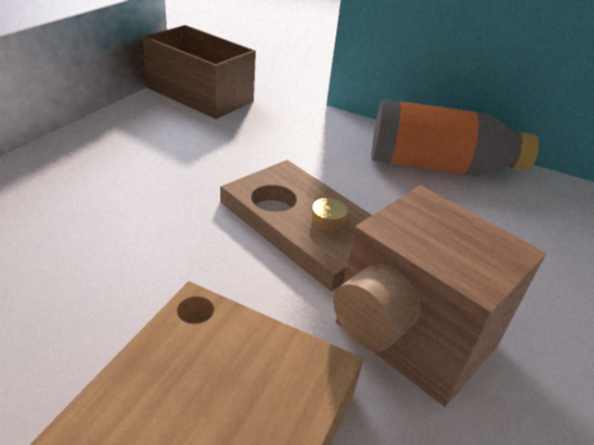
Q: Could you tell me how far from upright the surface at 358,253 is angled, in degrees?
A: Approx. 0 deg
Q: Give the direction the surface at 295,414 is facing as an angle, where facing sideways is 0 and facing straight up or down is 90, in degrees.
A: Approx. 90 deg
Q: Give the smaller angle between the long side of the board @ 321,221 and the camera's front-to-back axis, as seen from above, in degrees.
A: Approx. 47 deg
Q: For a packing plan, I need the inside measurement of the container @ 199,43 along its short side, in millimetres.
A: Approx. 53mm
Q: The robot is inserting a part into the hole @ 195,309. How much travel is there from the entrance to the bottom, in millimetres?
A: Approx. 15mm
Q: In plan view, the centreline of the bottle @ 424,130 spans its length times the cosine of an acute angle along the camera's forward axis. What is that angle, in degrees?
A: Approx. 87 deg
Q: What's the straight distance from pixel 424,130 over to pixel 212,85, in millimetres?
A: Approx. 193mm
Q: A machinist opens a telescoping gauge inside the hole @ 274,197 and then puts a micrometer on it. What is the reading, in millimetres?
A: Approx. 33mm
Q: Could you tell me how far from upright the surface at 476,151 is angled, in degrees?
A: Approx. 15 deg
